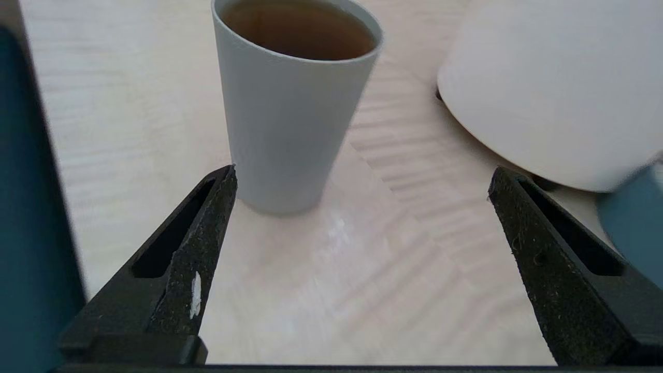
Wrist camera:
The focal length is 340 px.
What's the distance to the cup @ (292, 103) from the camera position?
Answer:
It's roughly 13.9 centimetres from the lens.
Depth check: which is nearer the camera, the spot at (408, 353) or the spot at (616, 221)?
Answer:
Pretty sure it's the spot at (408, 353).
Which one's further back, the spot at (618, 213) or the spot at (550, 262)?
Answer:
I'd go with the spot at (618, 213).
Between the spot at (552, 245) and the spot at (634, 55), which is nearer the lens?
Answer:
It's the spot at (552, 245).
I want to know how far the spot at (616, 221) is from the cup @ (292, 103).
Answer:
Straight line: 26.5 centimetres.
